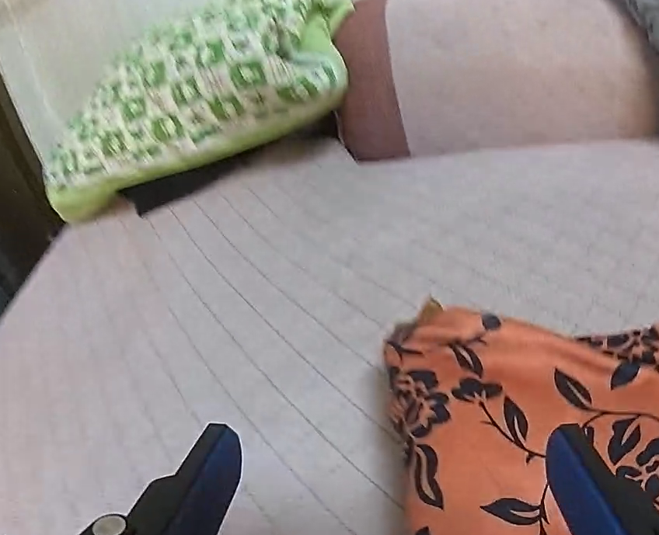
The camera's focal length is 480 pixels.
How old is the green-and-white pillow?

Can't tell from the photo.

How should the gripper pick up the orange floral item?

Gently pinch the fabric, then lift slowly.

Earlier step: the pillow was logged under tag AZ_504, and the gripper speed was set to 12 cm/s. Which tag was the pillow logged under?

The pillow was logged under tag AZ_504.

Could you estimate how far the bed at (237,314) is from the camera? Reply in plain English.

Somewhere near 18.2 in.

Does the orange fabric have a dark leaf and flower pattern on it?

Yes, it has dark leaves and flowers printed on it.

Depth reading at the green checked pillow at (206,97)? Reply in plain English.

Roughly 22.7 in.

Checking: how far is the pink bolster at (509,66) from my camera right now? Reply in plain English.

Approximately 23.5 in.

